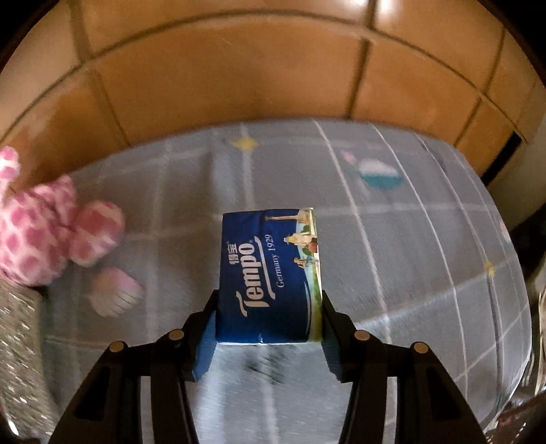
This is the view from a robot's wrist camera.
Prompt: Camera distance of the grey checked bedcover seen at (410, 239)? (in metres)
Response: 0.194 metres

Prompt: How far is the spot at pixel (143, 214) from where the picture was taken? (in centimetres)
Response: 19.8 centimetres

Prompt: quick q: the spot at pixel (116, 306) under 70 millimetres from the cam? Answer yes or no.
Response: no

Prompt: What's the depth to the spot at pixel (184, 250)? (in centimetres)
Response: 18.3 centimetres

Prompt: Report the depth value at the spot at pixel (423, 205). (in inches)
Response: 8.6 inches

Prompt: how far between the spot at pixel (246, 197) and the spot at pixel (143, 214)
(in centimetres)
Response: 11.5 centimetres

